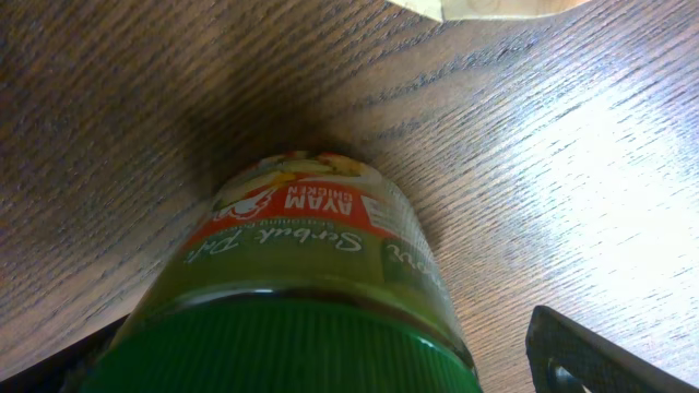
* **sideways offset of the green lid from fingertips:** 1 centimetre left
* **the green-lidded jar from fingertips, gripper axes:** 1 centimetre left, 4 centimetres up and 4 centimetres back
